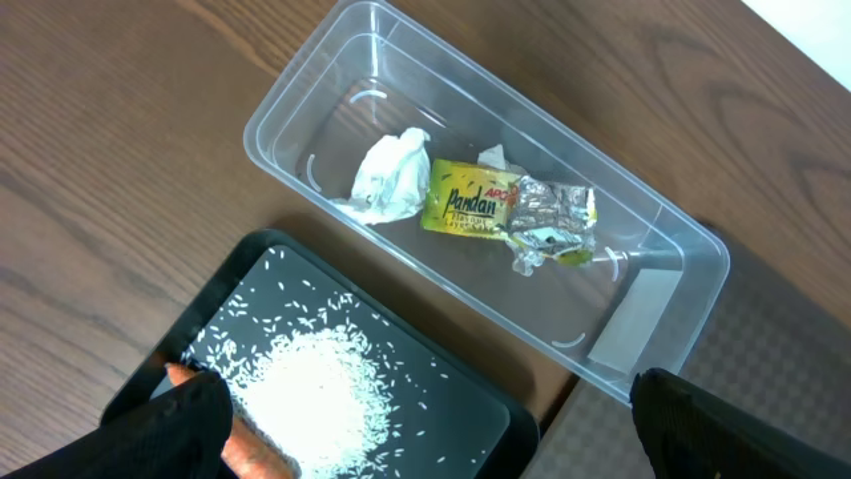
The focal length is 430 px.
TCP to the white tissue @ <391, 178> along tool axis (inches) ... 9.5
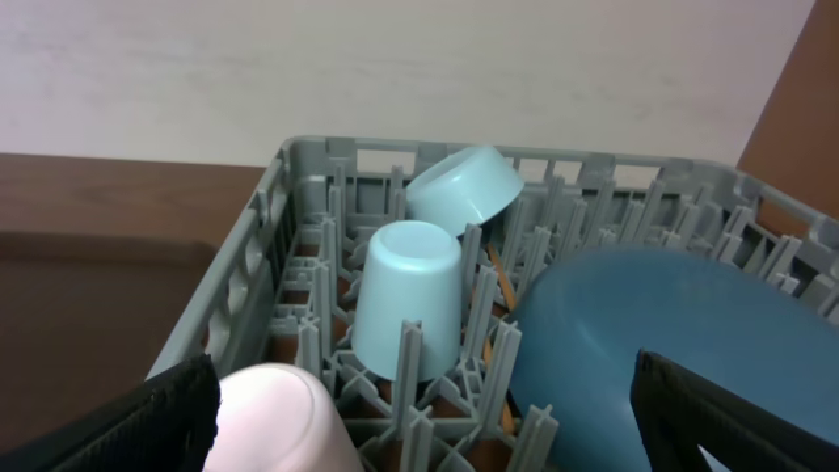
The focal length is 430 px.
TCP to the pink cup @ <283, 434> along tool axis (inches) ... 1.4
